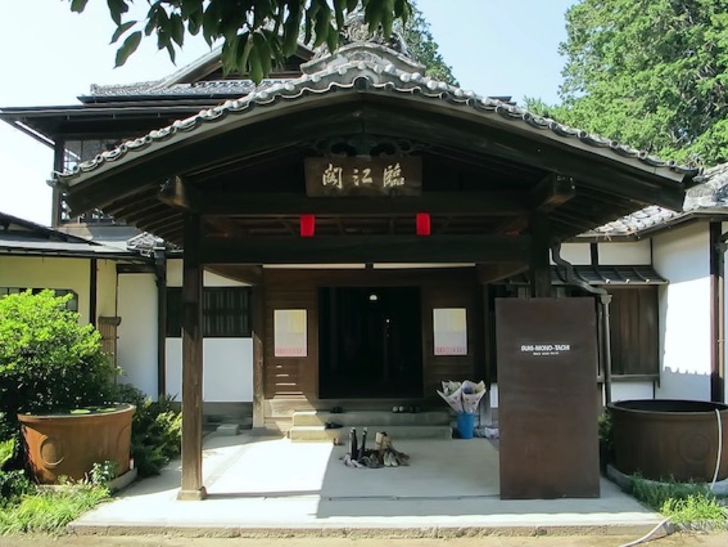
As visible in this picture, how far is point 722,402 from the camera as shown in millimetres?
9141

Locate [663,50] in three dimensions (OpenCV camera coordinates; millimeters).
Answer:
(10796, -8018, 22266)

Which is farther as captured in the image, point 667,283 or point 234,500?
point 667,283

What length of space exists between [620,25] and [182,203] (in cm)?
2333

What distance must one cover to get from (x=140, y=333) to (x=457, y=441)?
657 centimetres

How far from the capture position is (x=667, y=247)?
1082cm

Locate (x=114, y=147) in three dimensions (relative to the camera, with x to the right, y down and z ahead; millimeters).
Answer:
(-5848, -2956, 14500)

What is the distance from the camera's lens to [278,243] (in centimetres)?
692

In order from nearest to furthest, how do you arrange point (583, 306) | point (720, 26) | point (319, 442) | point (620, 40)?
point (583, 306)
point (319, 442)
point (720, 26)
point (620, 40)

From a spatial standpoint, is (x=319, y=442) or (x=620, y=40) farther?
(x=620, y=40)

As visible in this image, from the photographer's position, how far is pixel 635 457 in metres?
7.16

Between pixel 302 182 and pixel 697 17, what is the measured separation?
20.9 m

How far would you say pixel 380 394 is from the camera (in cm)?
1227

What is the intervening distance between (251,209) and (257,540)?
133 inches

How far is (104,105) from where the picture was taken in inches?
567

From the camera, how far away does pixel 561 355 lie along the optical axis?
672 cm

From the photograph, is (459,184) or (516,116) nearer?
(516,116)

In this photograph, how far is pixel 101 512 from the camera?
6.39m

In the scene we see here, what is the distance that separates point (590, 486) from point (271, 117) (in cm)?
509

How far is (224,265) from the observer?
7.79 metres

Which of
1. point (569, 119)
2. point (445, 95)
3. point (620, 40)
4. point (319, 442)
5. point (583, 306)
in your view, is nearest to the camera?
point (445, 95)

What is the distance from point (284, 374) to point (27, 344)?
5044mm

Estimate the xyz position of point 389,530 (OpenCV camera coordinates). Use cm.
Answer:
(25, 246, 591)
